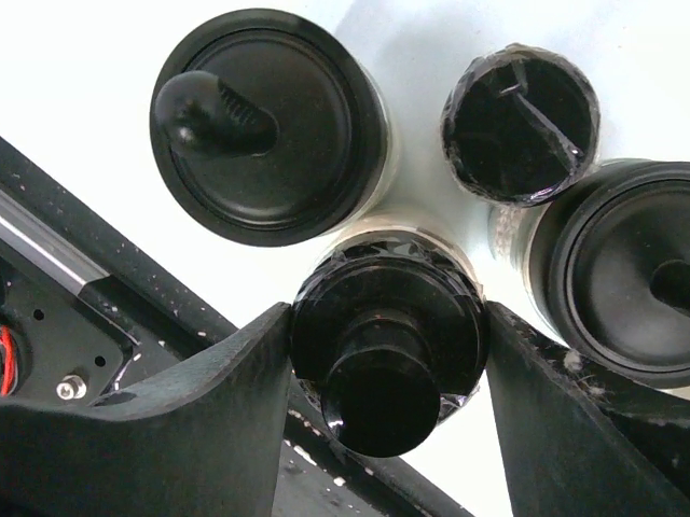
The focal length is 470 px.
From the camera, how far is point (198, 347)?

266 millimetres

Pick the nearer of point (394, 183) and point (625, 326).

point (625, 326)

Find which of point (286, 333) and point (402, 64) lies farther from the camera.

point (402, 64)

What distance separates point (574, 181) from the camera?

114 millimetres

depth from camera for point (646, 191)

110 millimetres

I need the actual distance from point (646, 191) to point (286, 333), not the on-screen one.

102 millimetres

